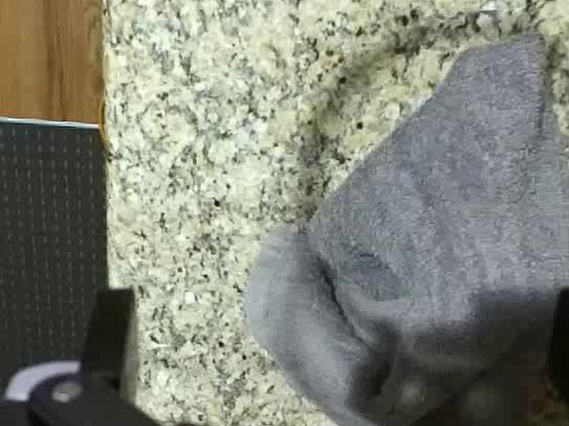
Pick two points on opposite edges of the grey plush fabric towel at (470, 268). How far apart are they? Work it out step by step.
True size: about 18.6 cm
Edge pixels: (322, 408), (568, 176)
Apparent size = sqrt((568 - 322)^2 + (408 - 176)^2) = 338 px
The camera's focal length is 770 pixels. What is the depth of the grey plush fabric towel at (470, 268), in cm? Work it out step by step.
Depth = focal length * true size / apparent size = 770 * 18.6 / 338 = 42.4 cm
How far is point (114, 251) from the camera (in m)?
0.592
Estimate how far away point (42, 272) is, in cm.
165.7
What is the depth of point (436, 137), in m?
0.406
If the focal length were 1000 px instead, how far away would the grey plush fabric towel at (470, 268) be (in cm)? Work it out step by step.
Depth = focal length * true size / apparent size = 1000 * 18.6 / 338 = 55.0 cm
